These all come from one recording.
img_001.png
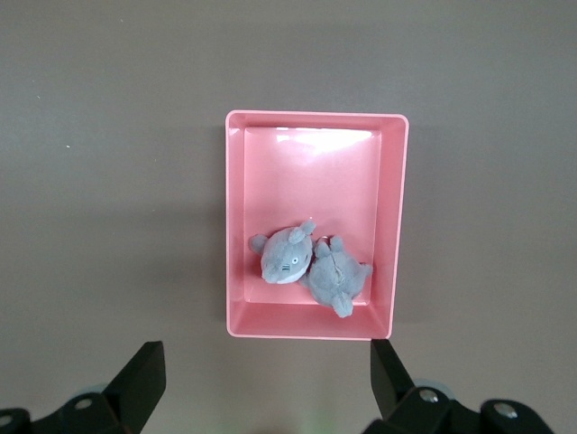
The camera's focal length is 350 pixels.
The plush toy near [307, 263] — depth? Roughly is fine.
53 cm.

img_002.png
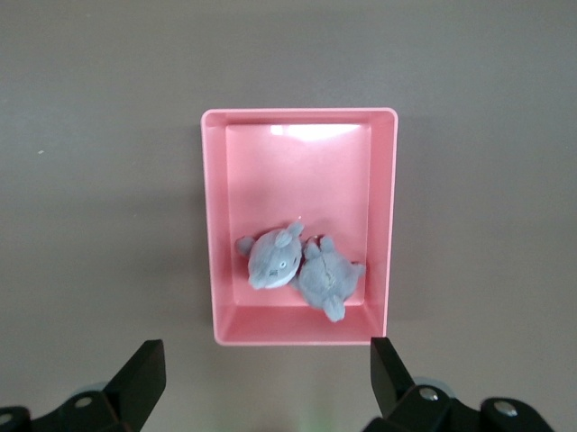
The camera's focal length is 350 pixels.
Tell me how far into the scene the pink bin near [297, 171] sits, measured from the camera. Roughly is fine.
54 cm.

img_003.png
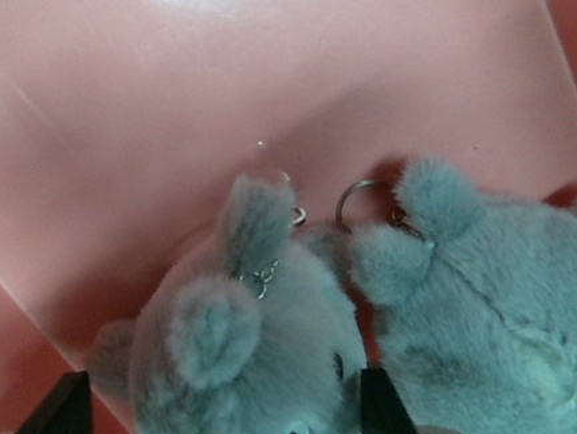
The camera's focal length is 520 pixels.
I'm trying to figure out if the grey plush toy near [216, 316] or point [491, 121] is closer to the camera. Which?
The grey plush toy near [216, 316].

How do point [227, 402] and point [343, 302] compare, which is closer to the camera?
Point [227, 402].

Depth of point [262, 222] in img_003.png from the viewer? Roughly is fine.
12 cm.

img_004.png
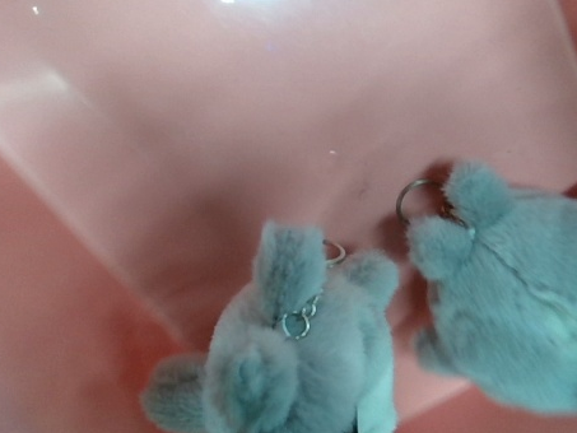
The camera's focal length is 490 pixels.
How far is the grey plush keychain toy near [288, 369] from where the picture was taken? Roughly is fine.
12 cm.

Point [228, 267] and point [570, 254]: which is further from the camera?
Point [228, 267].

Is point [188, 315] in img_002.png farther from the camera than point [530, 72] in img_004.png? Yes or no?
Yes.

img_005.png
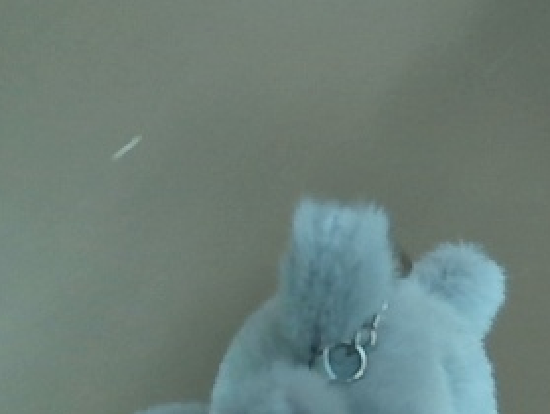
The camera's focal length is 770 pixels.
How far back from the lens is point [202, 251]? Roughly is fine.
36 cm.

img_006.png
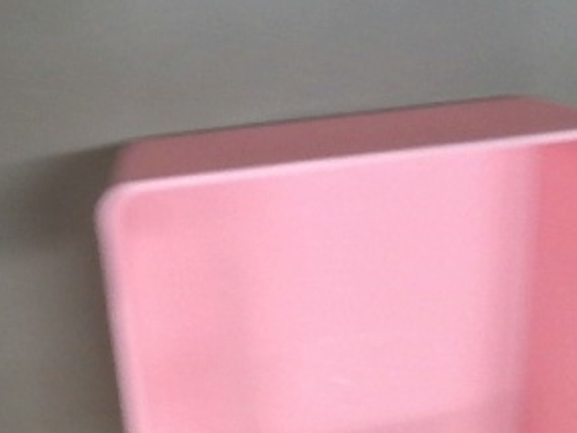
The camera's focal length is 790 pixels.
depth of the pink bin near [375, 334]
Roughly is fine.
47 cm.

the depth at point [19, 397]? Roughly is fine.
43 cm.

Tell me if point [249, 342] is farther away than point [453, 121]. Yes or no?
Yes.

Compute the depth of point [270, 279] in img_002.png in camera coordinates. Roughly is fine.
49 cm.

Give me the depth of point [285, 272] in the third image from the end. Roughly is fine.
14 cm.

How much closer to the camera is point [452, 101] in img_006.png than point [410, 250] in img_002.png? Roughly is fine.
14 cm.

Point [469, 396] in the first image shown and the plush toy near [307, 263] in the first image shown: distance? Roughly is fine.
41 cm.

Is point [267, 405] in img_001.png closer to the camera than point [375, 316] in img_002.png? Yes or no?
No.

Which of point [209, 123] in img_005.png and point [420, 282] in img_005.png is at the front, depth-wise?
Point [420, 282] in img_005.png.

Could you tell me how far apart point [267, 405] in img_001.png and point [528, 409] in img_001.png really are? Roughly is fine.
63 cm.

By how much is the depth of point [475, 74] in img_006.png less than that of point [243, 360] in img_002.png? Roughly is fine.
18 cm.

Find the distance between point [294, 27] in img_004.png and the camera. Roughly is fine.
19 cm.

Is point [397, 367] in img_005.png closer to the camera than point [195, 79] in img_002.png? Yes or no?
Yes.

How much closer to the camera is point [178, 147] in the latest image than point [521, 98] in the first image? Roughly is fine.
17 cm.

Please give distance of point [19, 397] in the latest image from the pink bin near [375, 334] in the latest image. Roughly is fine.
21 cm.

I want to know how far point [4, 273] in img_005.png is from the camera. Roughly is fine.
37 cm.

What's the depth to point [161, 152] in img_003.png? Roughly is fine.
18 cm.

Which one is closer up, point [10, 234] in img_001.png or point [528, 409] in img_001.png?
Point [528, 409] in img_001.png.

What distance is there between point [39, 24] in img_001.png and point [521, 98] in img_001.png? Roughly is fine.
76 cm.

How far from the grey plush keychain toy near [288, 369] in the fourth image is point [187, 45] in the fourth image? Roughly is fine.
13 cm.

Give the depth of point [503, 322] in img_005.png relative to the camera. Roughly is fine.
36 cm.

